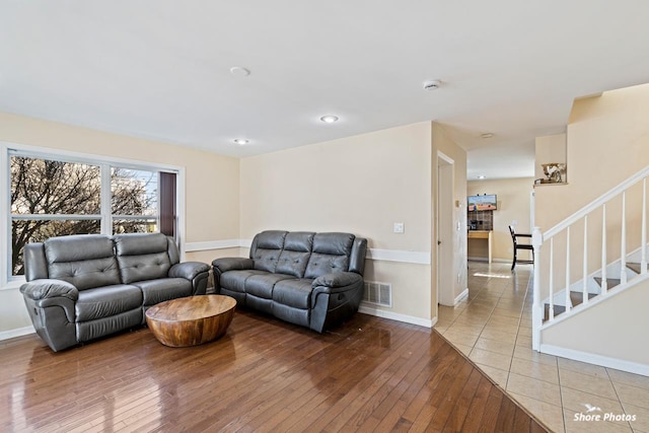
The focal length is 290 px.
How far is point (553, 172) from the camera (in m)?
3.99
